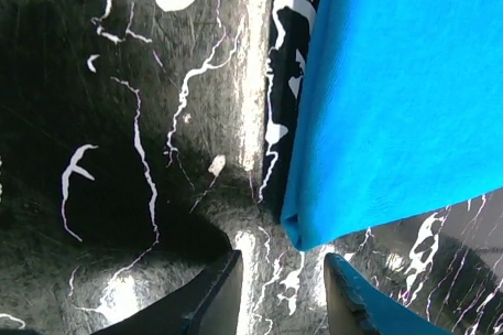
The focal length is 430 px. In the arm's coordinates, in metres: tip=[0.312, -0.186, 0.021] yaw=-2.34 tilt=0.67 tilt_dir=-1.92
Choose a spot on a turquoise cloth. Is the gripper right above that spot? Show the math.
Turquoise cloth: at (468, 61)
Where the gripper would land: (261, 245)
Offset right in the image ≈ 0.072 m
Offset up in the image ≈ 0.060 m
Image right, in the arm's axes = (cos(yaw), sin(yaw)) = (cos(-2.34), sin(-2.34)) = (-0.696, -0.718)
Image up, in the arm's axes = (-sin(yaw), cos(yaw)) = (0.718, -0.696)
Move = offset right × image right + offset up × image up = 0.072 × (-0.696, -0.718) + 0.060 × (0.718, -0.696) = (-0.007, -0.093) m
Goal = tip + move = (0.312, -0.186) + (-0.007, -0.093) = (0.305, -0.279) m
Distance to move = √((-0.007)² + (-0.093)²) = 0.093 m
Lined up (within 0.02 m)? 0.093 ≥ 0.02, so no
